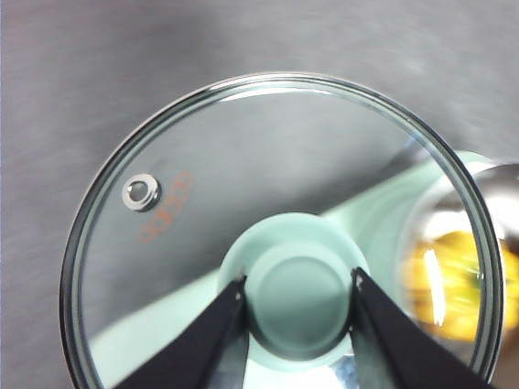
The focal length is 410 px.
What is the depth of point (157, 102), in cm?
38.2
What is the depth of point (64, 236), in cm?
34.6
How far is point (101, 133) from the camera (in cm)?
36.7
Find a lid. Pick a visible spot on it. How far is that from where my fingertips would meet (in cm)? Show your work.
Where the fingertips would meet: pixel (303, 285), depth ≈ 12.3 cm
Lid: pixel (279, 241), depth ≈ 11.8 cm
Ahead = object depth - fingertip depth = 11.8 - 12.3 = -0.5 cm
Right of the fingertips ≈ -0.7 cm
Down from the fingertips ≈ -1.4 cm
Distance = sqrt(ahead^2 + right^2 + down^2) = sqrt((-0.5)^2 + (-0.7)^2 + (-1.4)^2) = 1.6 cm
